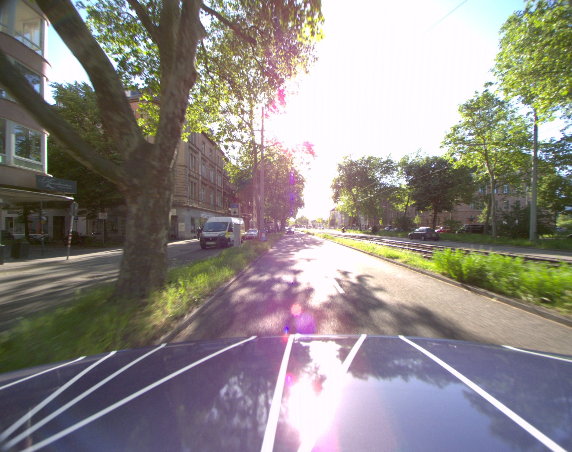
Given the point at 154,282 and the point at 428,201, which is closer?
the point at 154,282

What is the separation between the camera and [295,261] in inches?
391

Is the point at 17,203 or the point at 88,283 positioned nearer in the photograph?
the point at 88,283

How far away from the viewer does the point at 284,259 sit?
11.1 metres

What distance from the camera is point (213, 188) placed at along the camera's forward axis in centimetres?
3535

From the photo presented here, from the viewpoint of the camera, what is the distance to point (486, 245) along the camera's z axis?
19.1 m

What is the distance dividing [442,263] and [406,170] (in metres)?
35.5

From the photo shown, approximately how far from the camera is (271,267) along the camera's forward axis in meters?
8.99

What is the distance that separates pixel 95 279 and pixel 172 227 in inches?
768

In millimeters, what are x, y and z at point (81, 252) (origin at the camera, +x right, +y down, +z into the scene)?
(-14591, 1891, 15639)

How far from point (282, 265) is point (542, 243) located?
2066cm

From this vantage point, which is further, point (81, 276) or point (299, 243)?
point (299, 243)

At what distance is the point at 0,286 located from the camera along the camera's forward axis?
662cm

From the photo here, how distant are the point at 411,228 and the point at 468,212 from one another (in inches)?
875

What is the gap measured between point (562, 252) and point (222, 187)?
4097cm

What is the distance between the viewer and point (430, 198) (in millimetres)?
33438

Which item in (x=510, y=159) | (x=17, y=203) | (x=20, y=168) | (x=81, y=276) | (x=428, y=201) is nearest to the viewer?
(x=81, y=276)

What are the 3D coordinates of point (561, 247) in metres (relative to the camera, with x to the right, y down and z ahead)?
(19.22, 1.49, 14.25)

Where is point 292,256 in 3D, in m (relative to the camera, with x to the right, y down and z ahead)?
(0.37, 1.72, 11.93)

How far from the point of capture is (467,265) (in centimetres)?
512

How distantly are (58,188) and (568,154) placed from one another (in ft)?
123

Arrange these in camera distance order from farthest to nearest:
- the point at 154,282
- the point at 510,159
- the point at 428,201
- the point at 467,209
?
the point at 467,209 → the point at 428,201 → the point at 510,159 → the point at 154,282

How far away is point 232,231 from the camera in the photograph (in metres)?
16.0
